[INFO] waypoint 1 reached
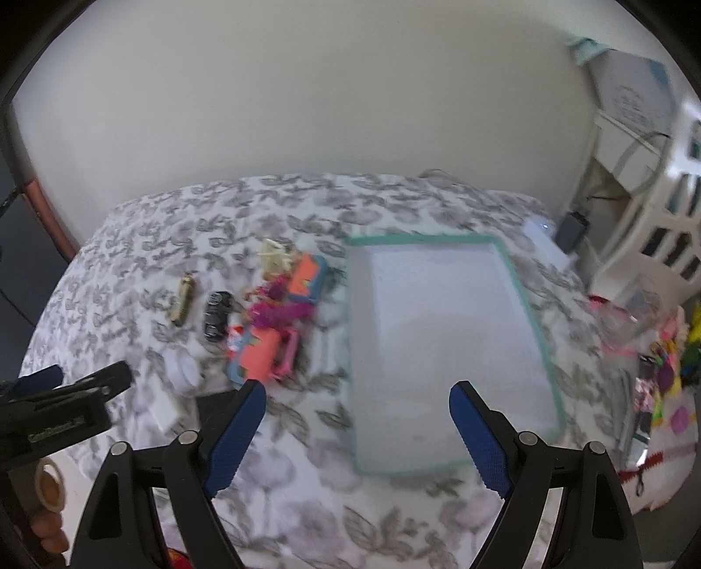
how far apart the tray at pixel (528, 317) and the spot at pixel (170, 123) 87 centimeters
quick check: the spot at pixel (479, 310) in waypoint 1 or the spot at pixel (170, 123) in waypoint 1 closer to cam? The spot at pixel (479, 310) in waypoint 1
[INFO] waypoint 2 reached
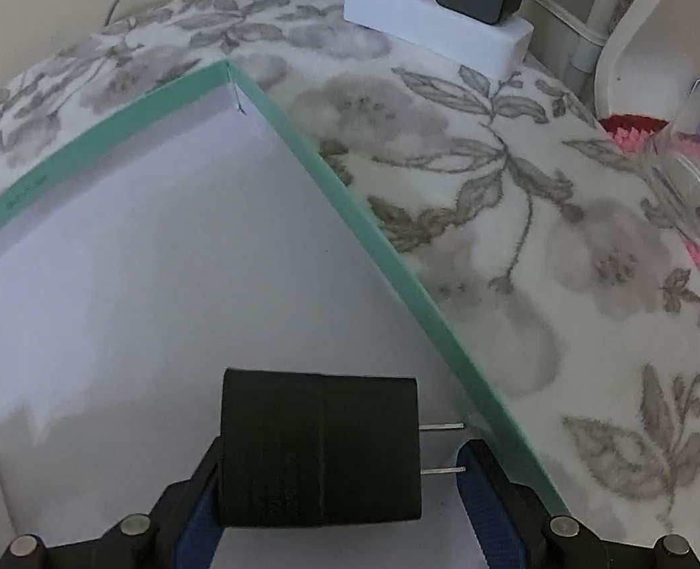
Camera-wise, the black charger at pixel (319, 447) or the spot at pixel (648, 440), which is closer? The black charger at pixel (319, 447)
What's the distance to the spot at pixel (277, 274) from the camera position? 15 centimeters
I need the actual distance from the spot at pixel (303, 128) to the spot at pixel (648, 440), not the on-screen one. 20 centimeters
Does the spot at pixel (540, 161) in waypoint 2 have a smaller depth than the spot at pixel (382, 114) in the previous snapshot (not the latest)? Yes
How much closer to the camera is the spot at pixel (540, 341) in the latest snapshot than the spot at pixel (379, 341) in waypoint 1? 18 centimeters
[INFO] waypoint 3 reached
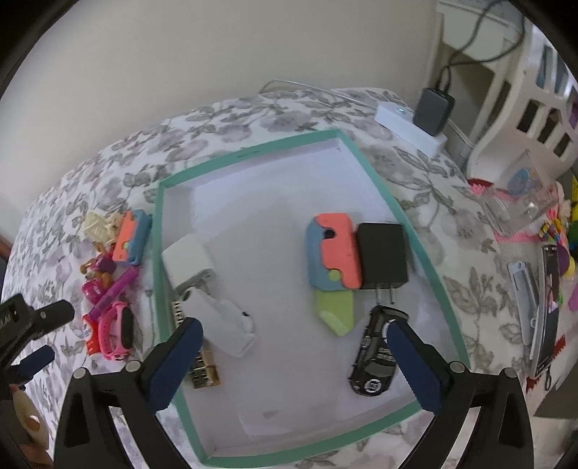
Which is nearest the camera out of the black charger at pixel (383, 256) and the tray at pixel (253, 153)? The black charger
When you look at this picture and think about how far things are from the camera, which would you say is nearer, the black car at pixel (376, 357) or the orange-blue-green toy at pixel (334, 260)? The black car
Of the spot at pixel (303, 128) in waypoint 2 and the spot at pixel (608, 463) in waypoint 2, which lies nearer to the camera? The spot at pixel (608, 463) in waypoint 2
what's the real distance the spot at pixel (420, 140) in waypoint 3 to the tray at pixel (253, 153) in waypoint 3 24 centimeters
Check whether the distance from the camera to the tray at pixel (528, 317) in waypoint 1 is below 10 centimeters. No
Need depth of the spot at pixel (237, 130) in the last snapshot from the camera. 30 centimeters
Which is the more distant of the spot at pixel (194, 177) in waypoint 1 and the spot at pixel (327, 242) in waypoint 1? The spot at pixel (194, 177) in waypoint 1
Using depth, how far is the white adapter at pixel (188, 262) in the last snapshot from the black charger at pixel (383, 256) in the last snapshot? 16 centimeters
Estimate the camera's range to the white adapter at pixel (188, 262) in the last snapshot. 18 centimeters
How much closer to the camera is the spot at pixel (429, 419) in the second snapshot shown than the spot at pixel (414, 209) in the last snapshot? 10 centimeters
